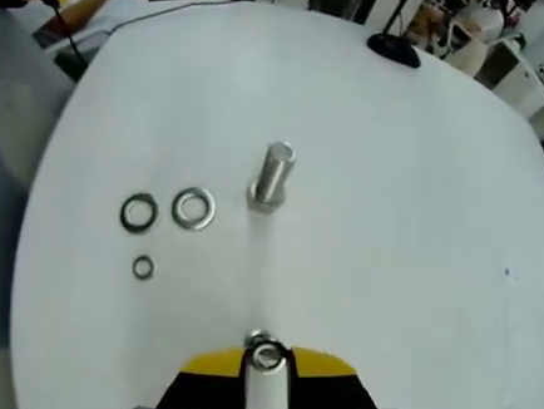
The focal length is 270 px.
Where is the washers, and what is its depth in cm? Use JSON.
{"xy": [193, 208], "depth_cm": 20.9}
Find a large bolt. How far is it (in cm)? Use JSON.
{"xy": [273, 173], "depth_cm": 17.3}
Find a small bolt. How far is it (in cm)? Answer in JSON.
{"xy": [265, 355], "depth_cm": 12.1}
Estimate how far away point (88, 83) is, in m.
0.235
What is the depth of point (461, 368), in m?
0.202
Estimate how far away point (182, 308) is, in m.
0.185
